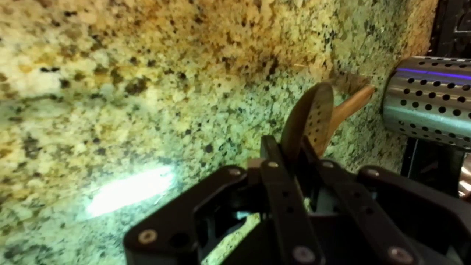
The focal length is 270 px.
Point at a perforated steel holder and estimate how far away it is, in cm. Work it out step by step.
Pixel: (427, 94)
Endpoints: (426, 139), (429, 57)
Size in pixels = sqrt((429 - 426)^2 + (139 - 57)^2) = 82 px
Real size: about 11.2 cm
Distance from the camera = focal length * real size / size in pixels = 270 * 11.2 / 82 = 36.9 cm
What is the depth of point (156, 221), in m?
0.088
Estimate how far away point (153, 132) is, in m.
0.202
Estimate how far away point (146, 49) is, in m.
0.182
